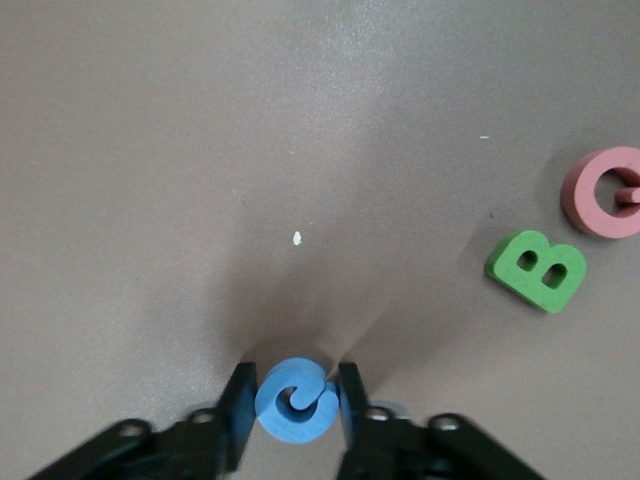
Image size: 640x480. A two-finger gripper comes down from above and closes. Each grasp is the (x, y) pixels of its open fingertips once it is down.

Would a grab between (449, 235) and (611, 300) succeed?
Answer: Yes

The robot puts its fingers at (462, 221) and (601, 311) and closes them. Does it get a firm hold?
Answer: Yes

